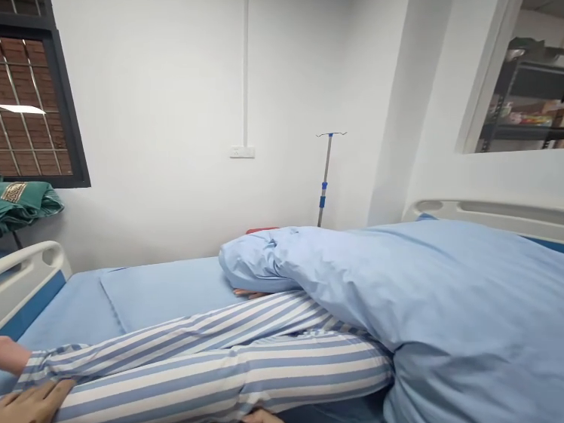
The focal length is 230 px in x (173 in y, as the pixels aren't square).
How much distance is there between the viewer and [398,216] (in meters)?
1.826

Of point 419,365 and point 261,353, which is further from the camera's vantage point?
point 419,365

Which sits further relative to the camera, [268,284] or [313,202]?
[313,202]

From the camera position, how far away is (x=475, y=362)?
1.302 ft

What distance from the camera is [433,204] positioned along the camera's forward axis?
166.1cm

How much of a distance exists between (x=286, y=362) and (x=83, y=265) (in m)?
1.952

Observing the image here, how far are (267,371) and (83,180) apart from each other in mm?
1564

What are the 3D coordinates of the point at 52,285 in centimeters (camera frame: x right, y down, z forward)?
(-88.6, 38.4, 72.4)

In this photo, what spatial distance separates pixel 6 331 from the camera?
0.476 metres

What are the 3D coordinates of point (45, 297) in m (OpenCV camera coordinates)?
(-0.848, 0.416, 0.665)

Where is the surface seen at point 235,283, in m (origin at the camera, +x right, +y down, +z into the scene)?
(-0.179, 0.366, 0.866)

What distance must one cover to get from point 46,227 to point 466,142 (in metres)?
2.595

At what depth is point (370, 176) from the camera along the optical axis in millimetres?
1633

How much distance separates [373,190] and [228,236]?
105.4 centimetres

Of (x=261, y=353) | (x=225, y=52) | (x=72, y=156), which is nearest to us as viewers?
(x=261, y=353)

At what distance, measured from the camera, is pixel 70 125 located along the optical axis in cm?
110.6

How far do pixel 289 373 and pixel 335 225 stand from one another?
1508 mm

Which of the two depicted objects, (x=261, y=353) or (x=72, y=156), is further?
(x=72, y=156)

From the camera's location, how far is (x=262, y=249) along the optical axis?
2.626 feet

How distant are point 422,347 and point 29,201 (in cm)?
158.2

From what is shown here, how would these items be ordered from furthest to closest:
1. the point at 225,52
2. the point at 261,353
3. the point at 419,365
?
the point at 225,52 → the point at 419,365 → the point at 261,353

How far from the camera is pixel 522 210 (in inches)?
58.35

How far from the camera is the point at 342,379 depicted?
41.7cm
